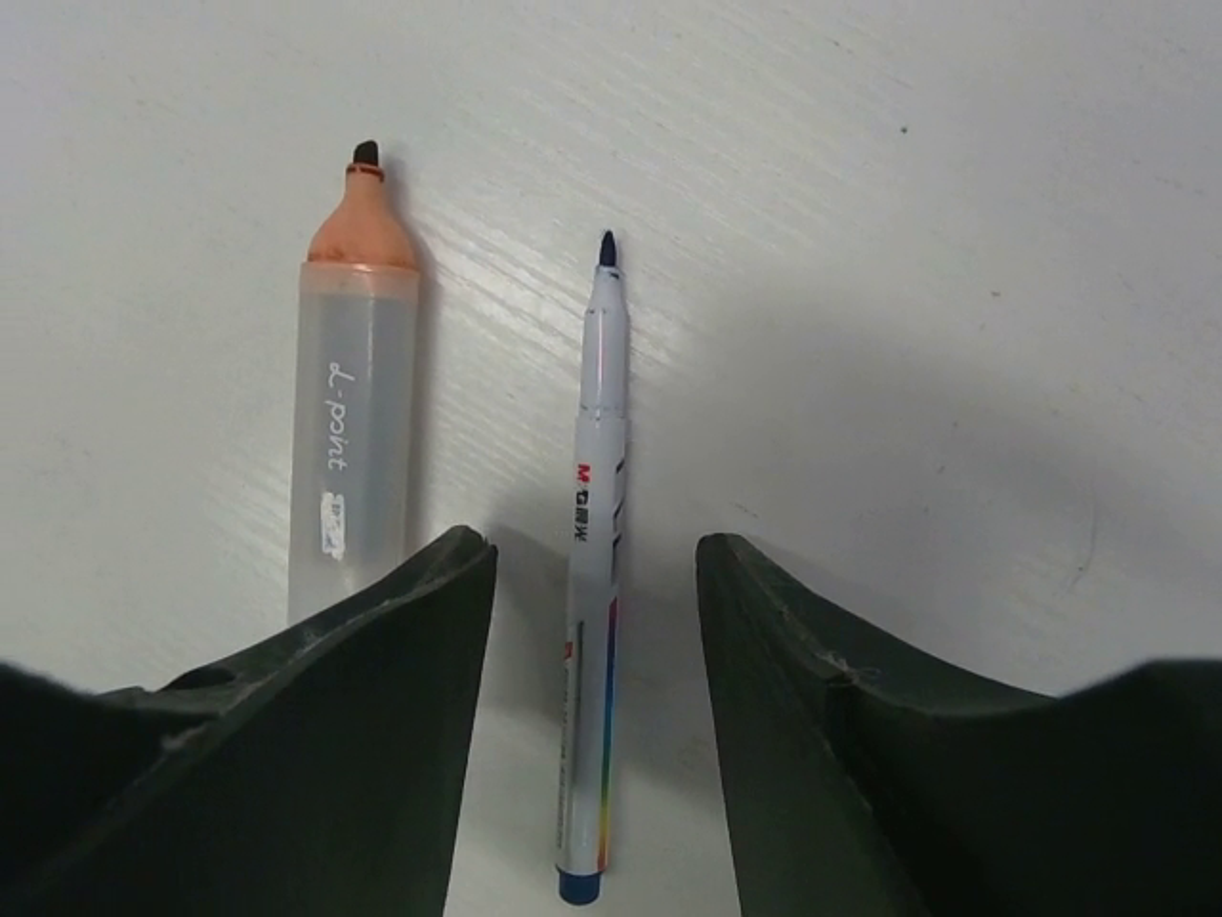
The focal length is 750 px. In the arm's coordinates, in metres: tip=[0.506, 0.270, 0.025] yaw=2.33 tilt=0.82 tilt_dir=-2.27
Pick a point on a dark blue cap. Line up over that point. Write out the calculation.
Dark blue cap: pixel (579, 889)
Spot straight below the gripper: (593, 546)
Error right in the image ≈ -0.003 m
Error up in the image ≈ -0.073 m
Image right, in the arm's axes = (cos(yaw), sin(yaw)) = (cos(2.33), sin(2.33)) = (-0.688, 0.725)
Image up, in the arm's axes = (-sin(yaw), cos(yaw)) = (-0.725, -0.688)
Move = error right · image right + error up · image up = -0.003 · (-0.688, 0.725) + (-0.073) · (-0.725, -0.688) = (0.055, 0.048) m
Goal = tip + move = (0.506, 0.270) + (0.055, 0.048) = (0.561, 0.318) m
Distance to move = √(0.055² + 0.048²) = 0.073 m
Lined up already (within 0.02 m)? 0.073 ≥ 0.02, so no
